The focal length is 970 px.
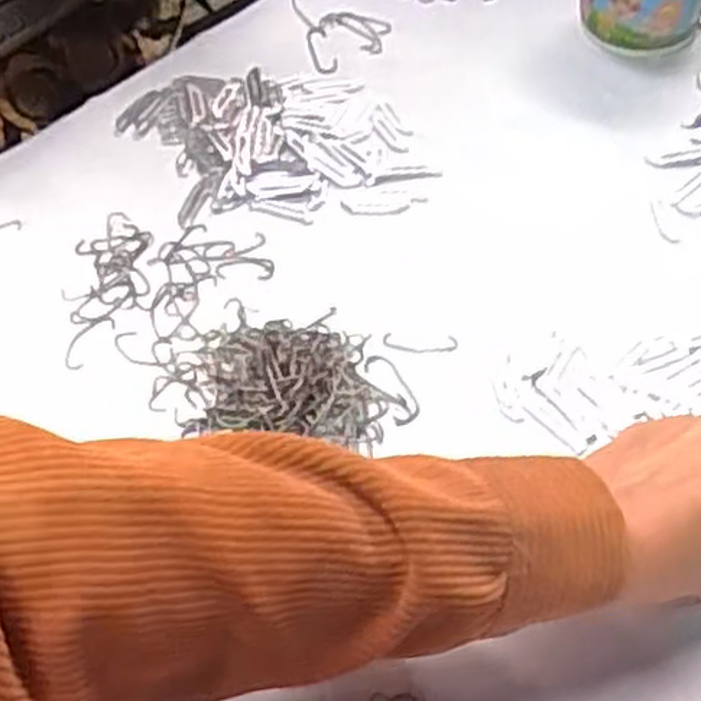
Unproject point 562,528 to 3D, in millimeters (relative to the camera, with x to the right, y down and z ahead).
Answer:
(73, 61, 323)

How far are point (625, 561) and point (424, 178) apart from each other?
323 millimetres

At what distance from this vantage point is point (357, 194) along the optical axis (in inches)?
23.45

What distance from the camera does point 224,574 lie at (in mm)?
302

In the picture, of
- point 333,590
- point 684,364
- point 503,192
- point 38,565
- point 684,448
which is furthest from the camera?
point 503,192

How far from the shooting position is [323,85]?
0.669 meters

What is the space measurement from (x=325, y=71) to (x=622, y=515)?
0.438m

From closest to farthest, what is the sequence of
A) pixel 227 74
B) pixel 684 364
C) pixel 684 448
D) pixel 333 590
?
pixel 333 590, pixel 684 448, pixel 684 364, pixel 227 74

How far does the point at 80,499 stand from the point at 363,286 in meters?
0.277

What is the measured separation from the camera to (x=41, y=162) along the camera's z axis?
2.130 ft

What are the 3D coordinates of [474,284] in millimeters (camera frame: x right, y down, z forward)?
(69, -36, 535)

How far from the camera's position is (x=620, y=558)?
33.4 cm

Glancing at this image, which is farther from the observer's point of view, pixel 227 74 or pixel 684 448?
pixel 227 74

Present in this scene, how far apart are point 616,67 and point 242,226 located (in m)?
0.279

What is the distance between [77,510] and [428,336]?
10.39 inches

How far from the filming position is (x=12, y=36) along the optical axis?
709 mm

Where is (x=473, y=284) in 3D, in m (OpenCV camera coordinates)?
(0.068, -0.036, 0.536)

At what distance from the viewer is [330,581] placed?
31.5 centimetres

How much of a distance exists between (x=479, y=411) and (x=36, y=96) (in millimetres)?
434

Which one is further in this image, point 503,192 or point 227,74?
point 227,74

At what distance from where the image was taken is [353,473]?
1.062ft

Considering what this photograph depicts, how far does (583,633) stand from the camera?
0.401m

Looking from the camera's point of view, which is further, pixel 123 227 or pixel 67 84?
pixel 67 84
